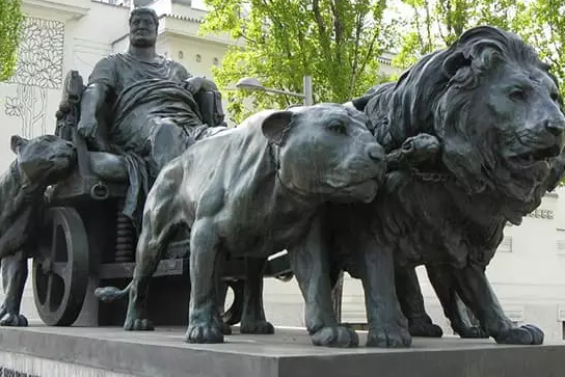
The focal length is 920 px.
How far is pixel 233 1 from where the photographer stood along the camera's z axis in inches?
593

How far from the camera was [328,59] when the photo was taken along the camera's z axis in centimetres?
1435

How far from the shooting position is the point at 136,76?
24.6 ft

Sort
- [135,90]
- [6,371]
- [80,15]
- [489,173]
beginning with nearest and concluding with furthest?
[489,173] < [6,371] < [135,90] < [80,15]

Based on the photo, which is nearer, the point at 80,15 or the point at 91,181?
the point at 91,181

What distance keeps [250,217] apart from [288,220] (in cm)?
19

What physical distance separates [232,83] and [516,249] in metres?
8.38

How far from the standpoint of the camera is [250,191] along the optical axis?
4.48 meters

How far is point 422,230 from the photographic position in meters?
4.43

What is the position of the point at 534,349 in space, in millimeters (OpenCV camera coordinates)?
(1178, 753, 4298)

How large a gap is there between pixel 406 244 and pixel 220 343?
103cm

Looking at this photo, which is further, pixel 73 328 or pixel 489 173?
pixel 73 328

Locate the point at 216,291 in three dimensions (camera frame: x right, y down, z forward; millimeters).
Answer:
(-339, 529, 4719)

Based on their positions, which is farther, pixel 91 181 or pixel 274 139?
pixel 91 181

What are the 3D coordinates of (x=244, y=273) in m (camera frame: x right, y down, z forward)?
(-0.26, 0.58, 6.30)

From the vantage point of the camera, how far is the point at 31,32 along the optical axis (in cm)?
1776

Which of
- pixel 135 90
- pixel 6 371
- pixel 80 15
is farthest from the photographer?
pixel 80 15

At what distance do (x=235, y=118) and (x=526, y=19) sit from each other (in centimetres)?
532

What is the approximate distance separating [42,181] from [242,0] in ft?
29.0

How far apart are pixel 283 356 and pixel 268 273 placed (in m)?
2.89

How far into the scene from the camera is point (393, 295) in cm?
435

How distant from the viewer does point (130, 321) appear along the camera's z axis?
19.1 ft

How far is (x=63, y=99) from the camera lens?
7264 millimetres
